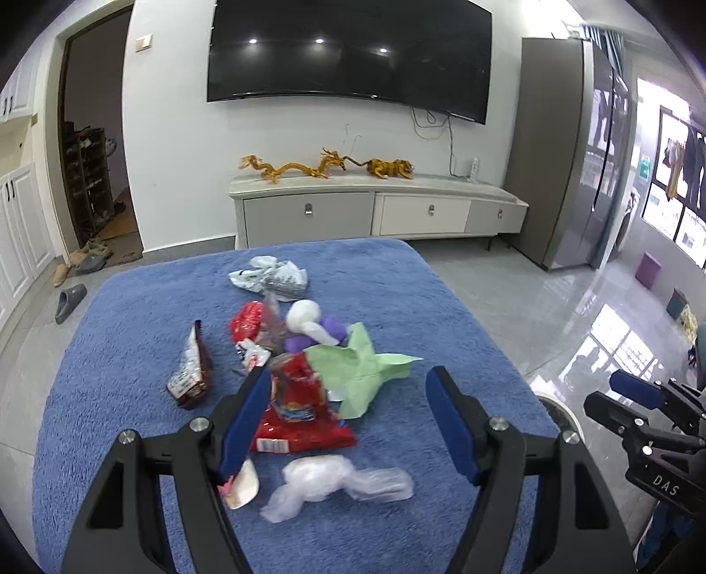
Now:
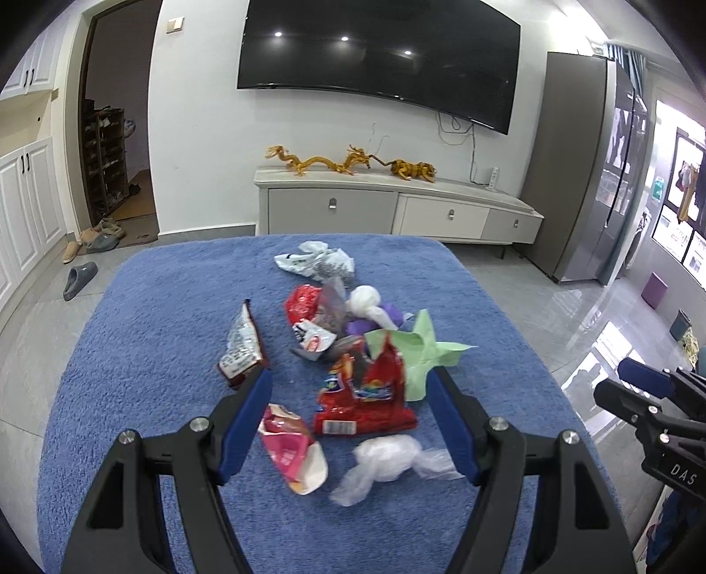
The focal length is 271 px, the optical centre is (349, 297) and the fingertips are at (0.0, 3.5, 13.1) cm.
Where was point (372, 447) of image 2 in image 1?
[298, 467]
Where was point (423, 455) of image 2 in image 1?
[355, 476]
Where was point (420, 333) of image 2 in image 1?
[355, 347]
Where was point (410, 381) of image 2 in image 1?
[346, 398]
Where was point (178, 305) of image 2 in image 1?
[141, 329]
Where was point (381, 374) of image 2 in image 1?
[297, 396]
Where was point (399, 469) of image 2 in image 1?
[325, 490]
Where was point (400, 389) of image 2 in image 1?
[322, 410]
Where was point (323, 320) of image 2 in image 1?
[266, 337]
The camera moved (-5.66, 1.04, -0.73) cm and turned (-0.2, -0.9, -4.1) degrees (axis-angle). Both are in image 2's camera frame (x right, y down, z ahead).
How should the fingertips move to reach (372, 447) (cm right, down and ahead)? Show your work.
In image 1: (298, 467)
Lens distortion: too large to triangulate
Depth by eye: about 16.3 cm
Right of the camera: about 1.6 cm
Down from the camera: about 10.2 cm
Offset = (right, down, depth) - fingertips = (1.6, 10.2, 16.3) - (0.0, 3.5, 13.1) = (1.6, 6.7, 3.2) cm
Between the fingers? no
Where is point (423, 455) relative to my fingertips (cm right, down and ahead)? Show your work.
In image 1: (355, 476)
Lens distortion: too large to triangulate
Depth by eye: about 16.7 cm
Right of the camera: about 5.4 cm
Down from the camera: about 11.5 cm
Offset = (right, down, depth) - fingertips = (5.4, 11.5, 16.7) - (0.0, 3.5, 13.1) = (5.4, 8.0, 3.6) cm
Between the fingers? no
